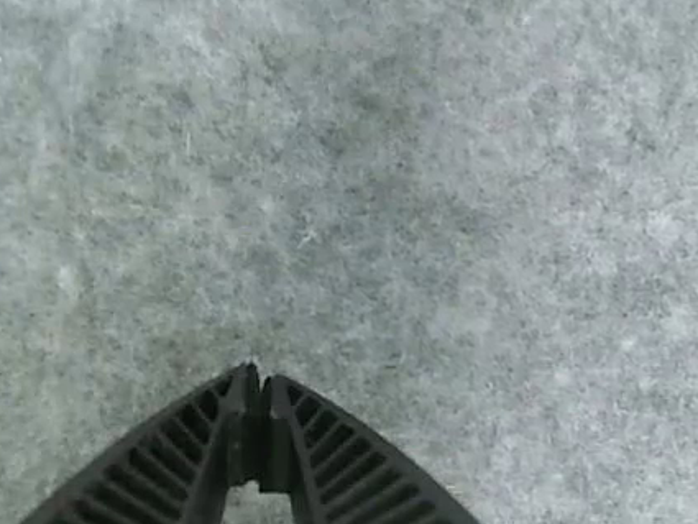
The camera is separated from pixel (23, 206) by 13.2 centimetres.
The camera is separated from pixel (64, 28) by 13.9 centimetres.
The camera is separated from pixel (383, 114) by 16.2 centimetres.
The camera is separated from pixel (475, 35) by 17.3 centimetres.
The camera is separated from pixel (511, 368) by 16.5 centimetres.
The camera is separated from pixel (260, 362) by 14.4 centimetres.
